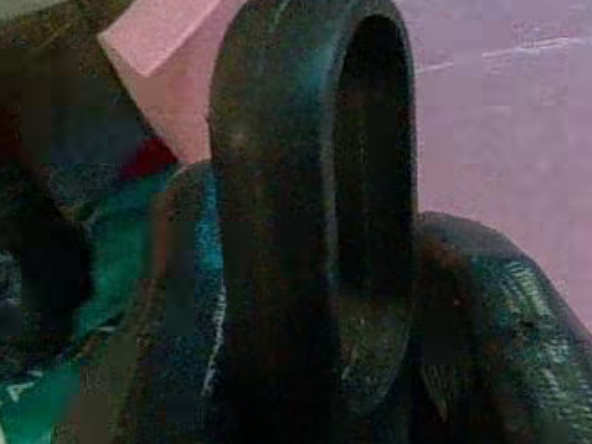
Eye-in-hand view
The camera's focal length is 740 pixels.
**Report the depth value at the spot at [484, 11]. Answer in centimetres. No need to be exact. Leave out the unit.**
24

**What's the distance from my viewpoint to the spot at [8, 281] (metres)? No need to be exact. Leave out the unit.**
0.61

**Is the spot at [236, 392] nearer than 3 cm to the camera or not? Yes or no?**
No

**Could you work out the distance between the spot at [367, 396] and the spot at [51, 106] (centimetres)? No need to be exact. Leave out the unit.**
90

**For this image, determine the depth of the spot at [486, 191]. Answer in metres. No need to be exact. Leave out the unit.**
0.27

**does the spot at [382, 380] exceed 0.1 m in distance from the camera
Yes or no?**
No

